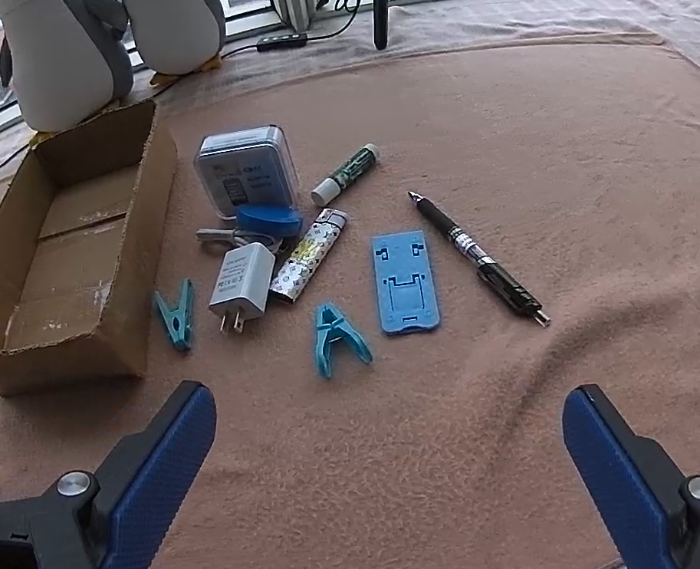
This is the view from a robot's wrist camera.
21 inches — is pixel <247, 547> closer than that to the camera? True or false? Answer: True
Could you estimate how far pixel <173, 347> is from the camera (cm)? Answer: Approximately 31.6 centimeters
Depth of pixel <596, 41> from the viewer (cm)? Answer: Approximately 48.9 centimeters
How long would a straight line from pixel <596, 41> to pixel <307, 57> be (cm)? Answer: Approximately 37.6 centimeters
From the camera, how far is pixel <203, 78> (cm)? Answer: Approximately 55.9 centimeters
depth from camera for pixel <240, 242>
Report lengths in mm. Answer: Approximately 348 millimeters
